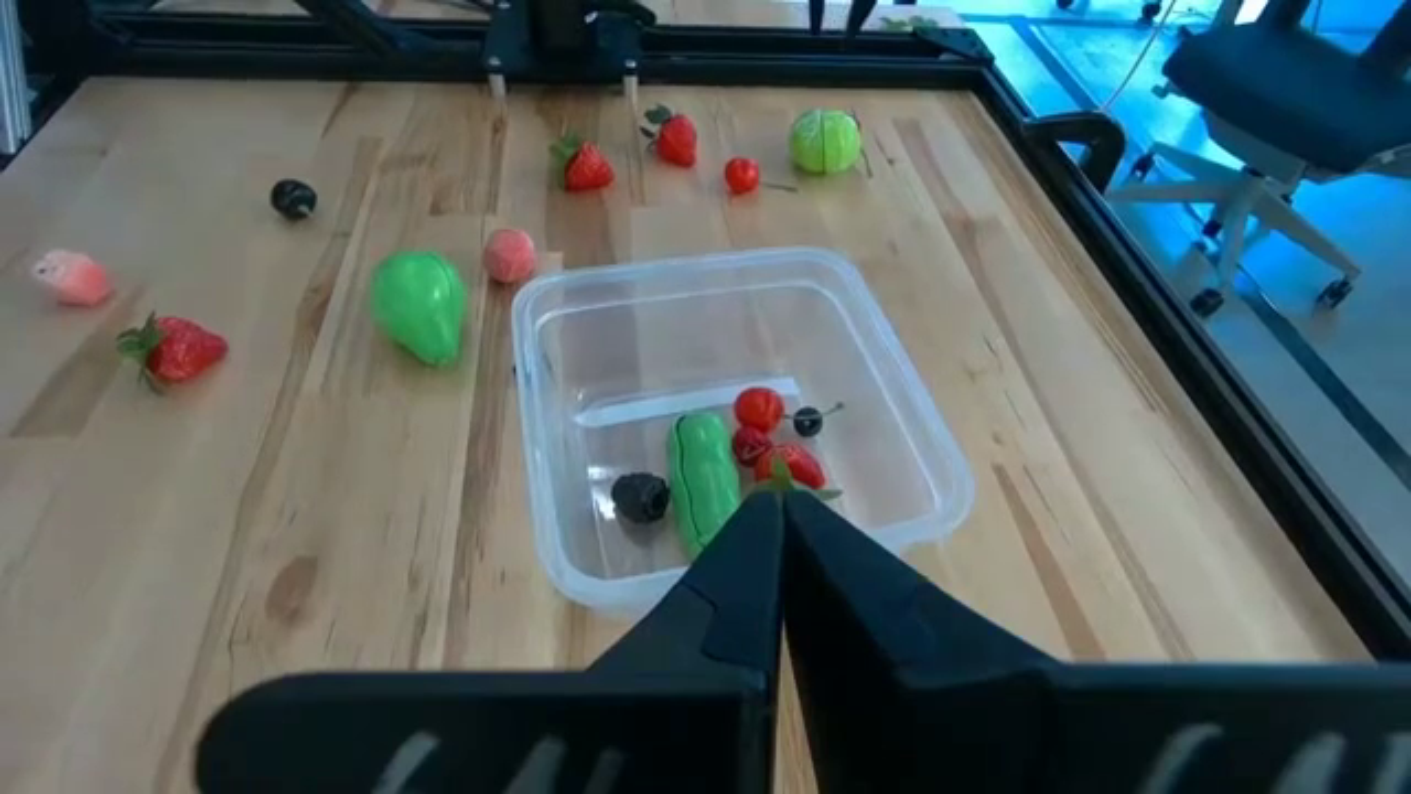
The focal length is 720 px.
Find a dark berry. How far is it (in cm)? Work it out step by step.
Position in the image: (640, 488)
Endpoints: (614, 498), (669, 498)
Span in the image = 669 - 614 = 55 px
Real span ≈ 2.5 cm
Depth = focal length · real span / span in the image = 720 · 2.5 / 55 = 32.7 cm
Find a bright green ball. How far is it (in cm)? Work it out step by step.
Position in the image: (825, 135)
Endpoints: (790, 141), (860, 141)
Span in the image = 860 - 790 = 70 px
Real span ≈ 5.1 cm
Depth = focal length · real span / span in the image = 720 · 5.1 / 70 = 52.5 cm
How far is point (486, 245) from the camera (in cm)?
42.5
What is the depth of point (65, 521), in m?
0.312
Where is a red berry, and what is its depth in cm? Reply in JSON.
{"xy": [757, 404], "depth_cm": 35.9}
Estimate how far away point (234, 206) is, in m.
0.458
